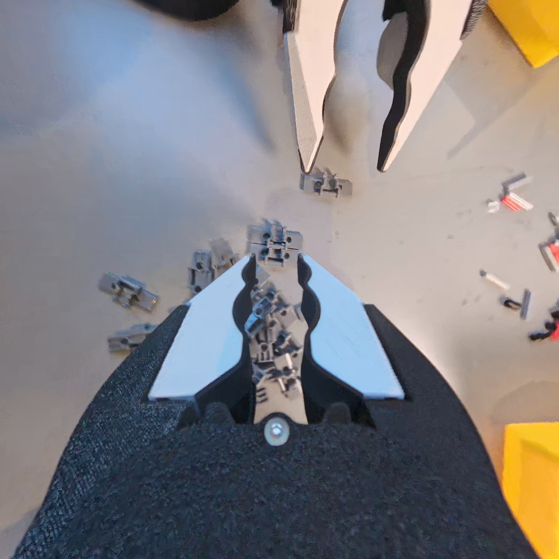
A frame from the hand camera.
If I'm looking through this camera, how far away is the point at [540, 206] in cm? 19.9
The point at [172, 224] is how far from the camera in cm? 16.7
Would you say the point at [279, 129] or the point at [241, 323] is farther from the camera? point at [279, 129]
